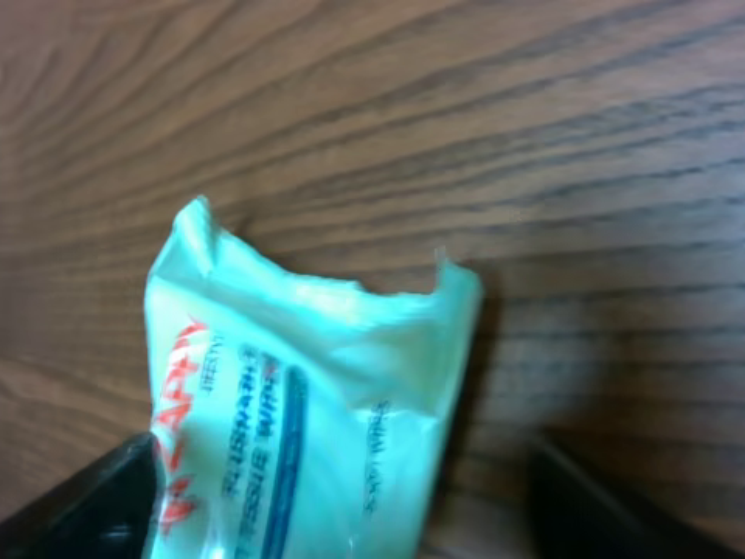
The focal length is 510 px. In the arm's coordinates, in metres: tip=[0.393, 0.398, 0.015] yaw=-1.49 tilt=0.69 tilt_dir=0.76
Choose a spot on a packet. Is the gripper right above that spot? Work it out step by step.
Packet: at (306, 367)
Spot straight below the gripper: (342, 461)
Offset right in the picture ≈ -0.009 m
Offset up in the picture ≈ 0.017 m
Picture right, in the arm's axes = (cos(yaw), sin(yaw)) = (cos(-1.49), sin(-1.49)) = (0.081, -0.997)
Picture up, in the arm's axes = (-sin(yaw), cos(yaw)) = (0.997, 0.081)
Move = offset right × picture right + offset up × picture up = -0.009 × (0.081, -0.997) + 0.017 × (0.997, 0.081) = (0.016, 0.010) m
New position = tip + move = (0.393, 0.398) + (0.016, 0.010) = (0.409, 0.408) m
Distance to move = √(0.016² + 0.010²) = 0.019 m
Lined up (within 0.02 m)? 0.019 < 0.02, so yes
